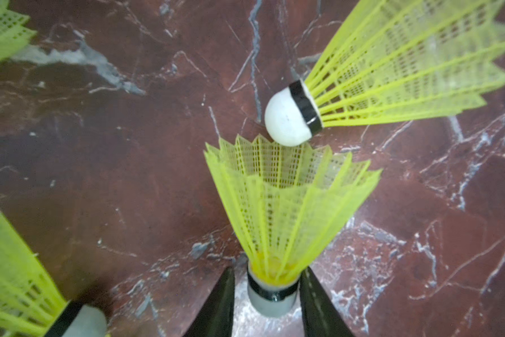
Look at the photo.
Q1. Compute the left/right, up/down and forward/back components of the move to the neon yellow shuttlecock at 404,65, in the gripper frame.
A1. 1.8 in to the right / 3.5 in up / 0.4 in forward

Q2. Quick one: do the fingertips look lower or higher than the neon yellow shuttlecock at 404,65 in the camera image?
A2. lower

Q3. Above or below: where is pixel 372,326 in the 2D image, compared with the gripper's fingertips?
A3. below

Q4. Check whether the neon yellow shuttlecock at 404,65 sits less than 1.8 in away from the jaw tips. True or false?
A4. false

